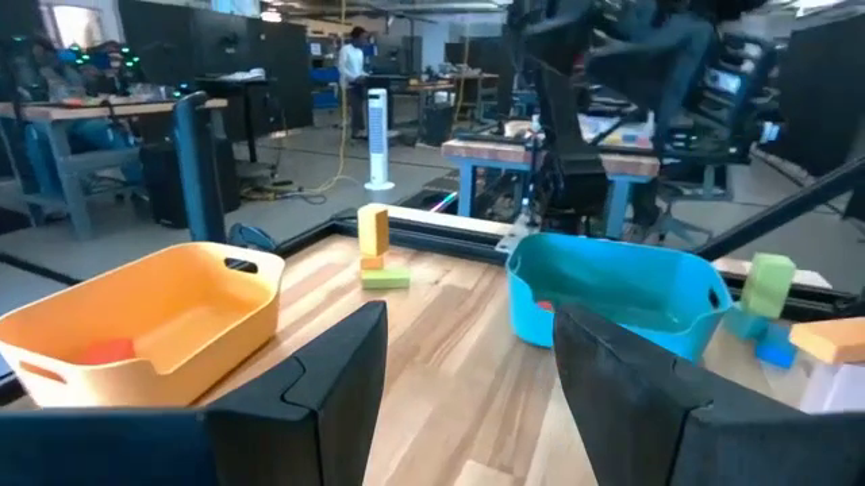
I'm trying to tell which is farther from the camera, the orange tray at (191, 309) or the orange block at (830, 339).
The orange tray.

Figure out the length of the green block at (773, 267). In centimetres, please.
Around 6.5 centimetres.

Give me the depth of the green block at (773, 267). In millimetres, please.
Around 448 millimetres.

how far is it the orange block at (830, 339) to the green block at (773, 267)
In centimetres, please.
Around 18.5 centimetres.

